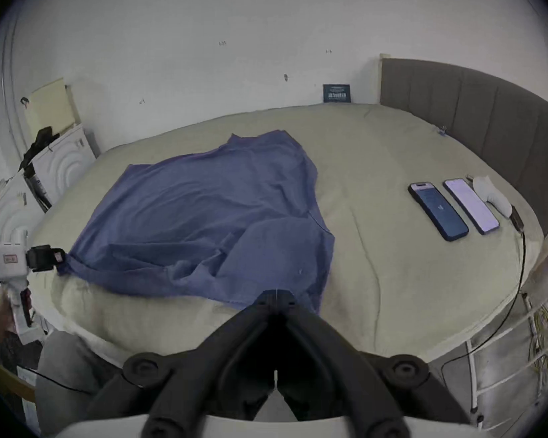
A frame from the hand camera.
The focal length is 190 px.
Guess how far pixel (250, 103) is from the lens.
101.0 cm
Identify whichever of pixel (181, 208) and pixel (167, 328) lies farther from the camera.
pixel (181, 208)
How distant is pixel (337, 201) from pixel (364, 137)?
32.5 cm
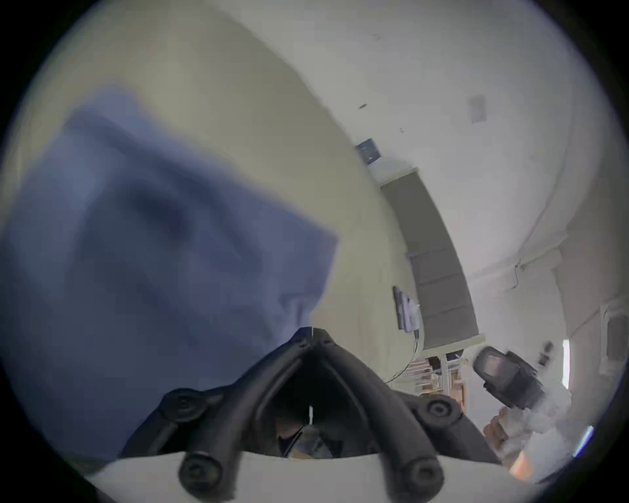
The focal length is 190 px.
Guess how far pixel (379, 362) is from the lens.
33.7 cm
Identify whichever of pixel (397, 212) and pixel (391, 293) lies farther from the camera.
pixel (397, 212)
How distant is pixel (397, 212) from pixel (432, 170)?
60.0 cm
